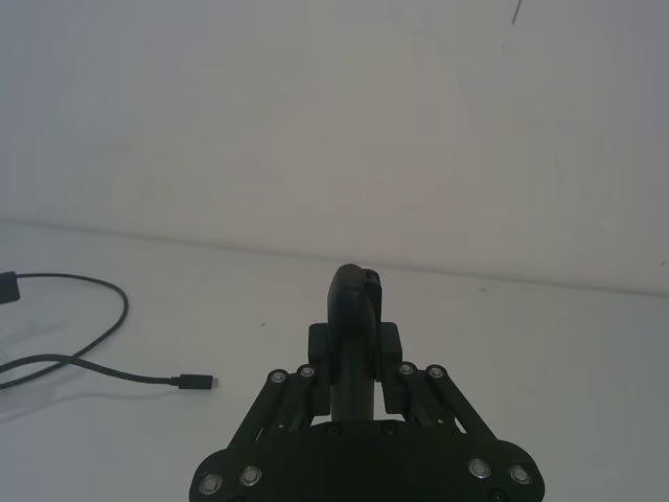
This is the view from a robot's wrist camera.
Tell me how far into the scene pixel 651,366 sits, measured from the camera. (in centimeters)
37.4 centimeters
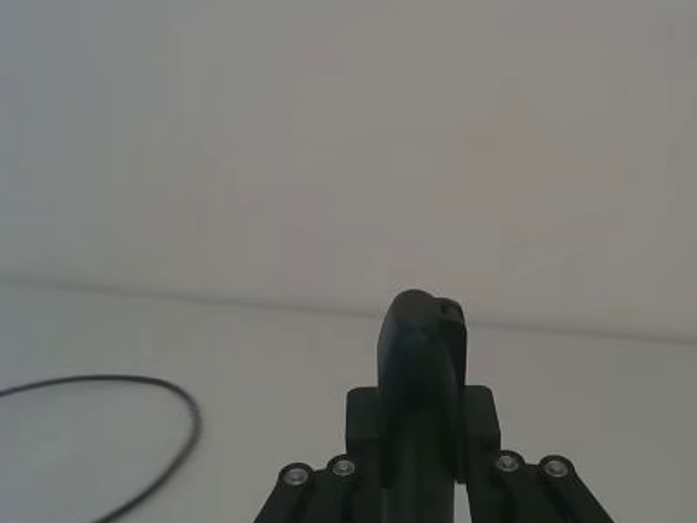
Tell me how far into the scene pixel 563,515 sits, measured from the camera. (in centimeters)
13.3 centimeters
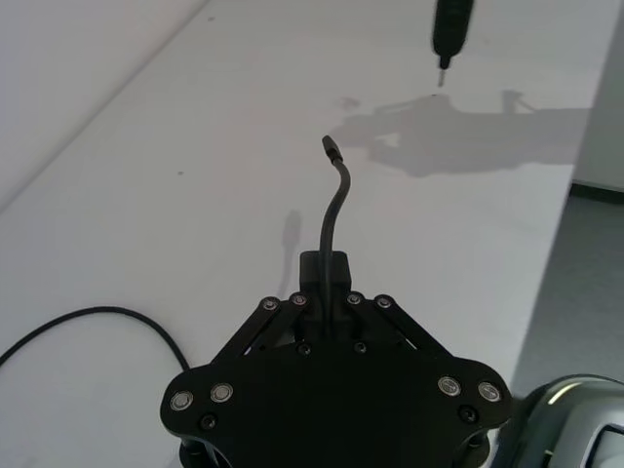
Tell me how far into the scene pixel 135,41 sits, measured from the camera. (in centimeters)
46.8 centimeters
